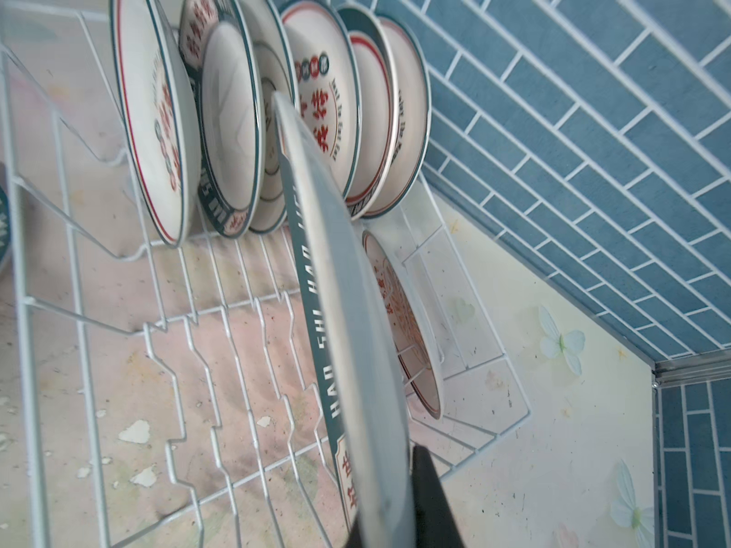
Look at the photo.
Can you tell how far the spot at pixel (330,508) is from the camera? Measure in inches. Number only.
=> 11.6
Compute the depth of the spot at pixel (68,331) in camera coordinates. Measure in inches. Number only.
=> 11.9
i need the depth for the spot at pixel (181,33)
Measure in inches. Number only.
=> 12.6
Nearer to camera: the spot at pixel (280,527), or the spot at pixel (482,96)?
=> spot at pixel (280,527)
How far off is the spot at pixel (479,387) from whoever took this picture? Measure in inches. Number only.
=> 15.7
Camera-to-spot at pixel (681,276) range? Measure in inches. Number only.
=> 16.8
What distance is there between the spot at pixel (280,527) and the spot at pixel (68,331)? Measure in inches. Number only.
=> 9.9
